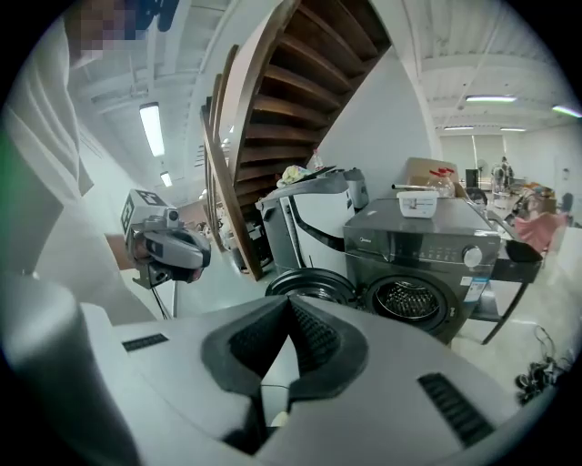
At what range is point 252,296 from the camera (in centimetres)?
161.6

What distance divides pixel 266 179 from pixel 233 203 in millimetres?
654

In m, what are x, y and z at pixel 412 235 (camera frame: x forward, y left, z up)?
(0.360, -0.386, -0.010)

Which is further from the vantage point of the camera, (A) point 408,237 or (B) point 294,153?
(B) point 294,153

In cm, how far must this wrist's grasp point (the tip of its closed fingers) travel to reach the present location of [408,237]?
47.0

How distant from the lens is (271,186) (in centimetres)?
194.9

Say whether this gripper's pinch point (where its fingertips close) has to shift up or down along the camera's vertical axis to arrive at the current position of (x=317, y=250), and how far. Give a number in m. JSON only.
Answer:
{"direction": "down", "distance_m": 0.071}

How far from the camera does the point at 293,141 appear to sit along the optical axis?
5.003 feet

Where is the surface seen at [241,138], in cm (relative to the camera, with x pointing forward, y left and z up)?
(103.8, 44.6, 82.2)

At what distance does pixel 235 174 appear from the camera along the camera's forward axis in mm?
1377

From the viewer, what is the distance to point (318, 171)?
868 mm

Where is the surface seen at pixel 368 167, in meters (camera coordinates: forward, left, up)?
(1.455, -0.930, 0.790)

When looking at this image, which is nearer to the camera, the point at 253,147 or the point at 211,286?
the point at 253,147

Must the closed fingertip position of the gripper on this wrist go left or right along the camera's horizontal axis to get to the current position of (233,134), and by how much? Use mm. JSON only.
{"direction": "left", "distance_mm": 540}

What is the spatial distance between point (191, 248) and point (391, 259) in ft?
1.899

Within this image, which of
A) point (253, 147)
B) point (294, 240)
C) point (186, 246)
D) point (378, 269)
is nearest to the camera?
point (186, 246)

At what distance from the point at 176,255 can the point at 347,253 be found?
0.609 meters

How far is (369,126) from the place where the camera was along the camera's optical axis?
1.236 m

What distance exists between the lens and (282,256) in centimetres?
111.4

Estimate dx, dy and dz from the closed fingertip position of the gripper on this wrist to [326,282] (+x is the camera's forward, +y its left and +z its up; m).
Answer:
(0.470, -0.156, -0.170)

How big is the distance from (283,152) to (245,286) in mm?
1888

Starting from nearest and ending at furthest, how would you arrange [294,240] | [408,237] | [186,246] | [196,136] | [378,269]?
[186,246]
[408,237]
[378,269]
[294,240]
[196,136]

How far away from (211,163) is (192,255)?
166.1 centimetres

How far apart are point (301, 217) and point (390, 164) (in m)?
1.328

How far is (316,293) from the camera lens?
1.924 feet

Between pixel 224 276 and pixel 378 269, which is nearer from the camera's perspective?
pixel 378 269

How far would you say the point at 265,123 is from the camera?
3.795ft
